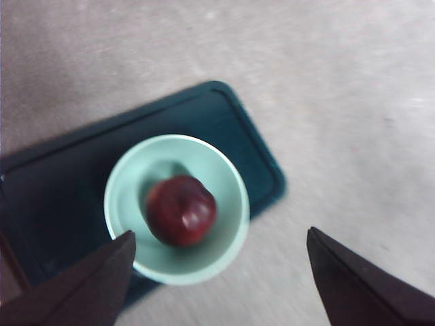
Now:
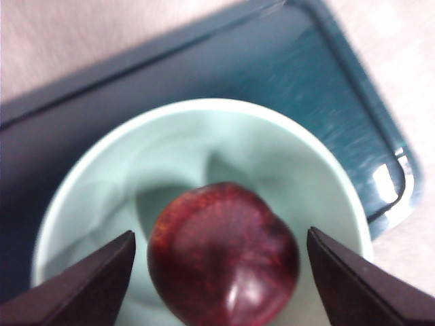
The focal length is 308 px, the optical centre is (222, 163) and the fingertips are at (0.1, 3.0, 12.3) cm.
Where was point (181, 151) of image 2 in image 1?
[160, 161]
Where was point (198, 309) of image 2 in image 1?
[171, 225]
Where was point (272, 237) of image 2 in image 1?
[205, 194]
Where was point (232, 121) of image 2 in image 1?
[184, 145]
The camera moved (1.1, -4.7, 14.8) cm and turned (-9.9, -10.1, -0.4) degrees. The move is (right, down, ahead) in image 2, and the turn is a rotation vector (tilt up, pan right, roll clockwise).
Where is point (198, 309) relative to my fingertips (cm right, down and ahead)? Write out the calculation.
In image 1: (171, 225)
Lens distortion: small
Corrected for the turn = (171, 225) rotated by (9.9, 10.1, 0.4) degrees = (226, 170)
Parallax in y = 170 - 309 = -139 px
Pixels from centre = 170 - 163 = 7 px
Depth = (focal length · move down - pixels from centre · move ahead) / parallax = (308 · (-4.7) - 7 · 14.8) / (-139) = (-1447.6 - 103.6) / (-139) = -1551.2 / (-139) = 11.2 cm
Right of the camera = (x - centre x) · depth / focal length = (198 - 222) · 11.2 / 308 = -0.9 cm
Down from the camera = (y - centre y) · depth / focal length = (309 - 163) · 11.2 / 308 = 5.3 cm
Offset = (right, down, depth) - fingertips = (-0.9, 5.3, 11.2) - (0.1, 3.0, 12.3) = (-1.0, 2.3, -1.1) cm
Between the fingers? maybe
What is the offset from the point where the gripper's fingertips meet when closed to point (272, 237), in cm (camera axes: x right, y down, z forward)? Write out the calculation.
In image 1: (205, 194)
Lens distortion: small
Corrected for the turn = (205, 194) rotated by (9.9, 10.1, 0.4) degrees = (260, 141)
Parallax in y = 141 - 237 = -96 px
Pixels from centre = 141 - 163 = -22 px
Depth = (focal length · move down - pixels from centre · move ahead) / parallax = (308 · (-4.7) - (-22) · 14.8) / (-96) = (-1447.6 - (-325.6)) / (-96) = -1122 / (-96) = 11.7 cm
Right of the camera = (x - centre x) · depth / focal length = (272 - 222) · 11.7 / 308 = 1.9 cm
Down from the camera = (y - centre y) · depth / focal length = (237 - 163) · 11.7 / 308 = 2.8 cm
Offset = (right, down, depth) - fingertips = (1.9, 2.8, 11.7) - (0.1, 3.0, 12.3) = (1.8, -0.2, -0.6) cm
Between the fingers? yes
